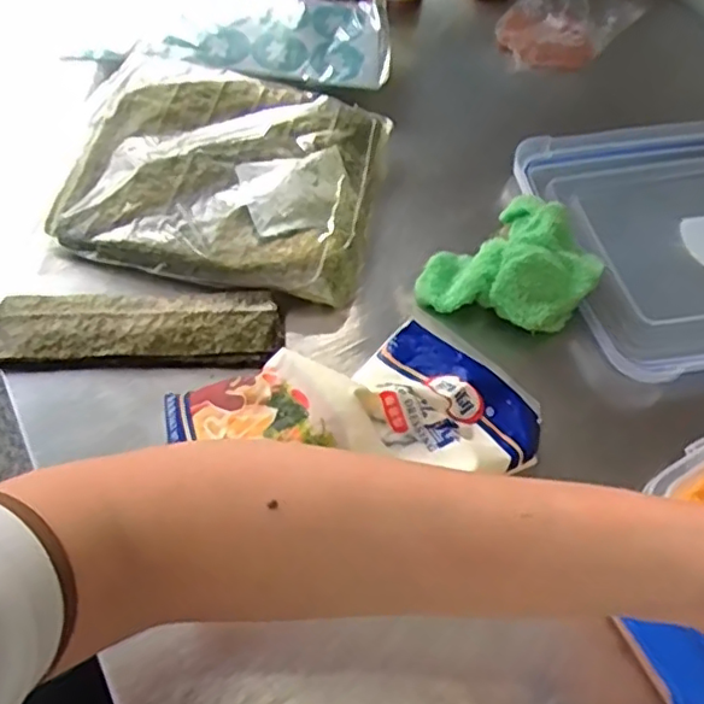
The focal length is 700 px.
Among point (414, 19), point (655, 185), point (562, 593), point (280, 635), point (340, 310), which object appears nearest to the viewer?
point (562, 593)

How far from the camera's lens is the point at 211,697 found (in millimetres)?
366

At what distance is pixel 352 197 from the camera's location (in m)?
0.55

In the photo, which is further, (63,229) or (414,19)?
(414,19)

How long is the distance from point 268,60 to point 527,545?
52.3cm

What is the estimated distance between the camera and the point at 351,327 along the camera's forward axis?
0.51m

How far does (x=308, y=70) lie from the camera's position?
0.64 meters

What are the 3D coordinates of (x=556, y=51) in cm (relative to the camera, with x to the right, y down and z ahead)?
(21.3, -31.3, 72.5)

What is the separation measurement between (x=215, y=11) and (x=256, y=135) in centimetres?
26.3

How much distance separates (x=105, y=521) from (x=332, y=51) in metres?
0.53

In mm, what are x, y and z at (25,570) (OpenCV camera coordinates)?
(-100, 67, 215)

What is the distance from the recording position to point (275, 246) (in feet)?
1.70

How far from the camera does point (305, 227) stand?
52.4 cm

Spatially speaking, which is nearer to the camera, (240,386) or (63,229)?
(240,386)

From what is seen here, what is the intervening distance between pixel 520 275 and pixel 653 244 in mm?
157

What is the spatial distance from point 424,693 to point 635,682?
0.12 meters

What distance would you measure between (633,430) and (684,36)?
56.2 centimetres

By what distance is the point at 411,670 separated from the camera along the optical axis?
37.5 cm

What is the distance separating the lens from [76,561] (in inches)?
9.21

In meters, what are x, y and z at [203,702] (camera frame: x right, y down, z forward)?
(-0.078, 0.183, 0.364)

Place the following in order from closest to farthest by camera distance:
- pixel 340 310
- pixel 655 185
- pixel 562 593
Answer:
pixel 562 593 → pixel 340 310 → pixel 655 185

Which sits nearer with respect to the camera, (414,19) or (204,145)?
(204,145)

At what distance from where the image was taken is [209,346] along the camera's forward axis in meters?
0.48
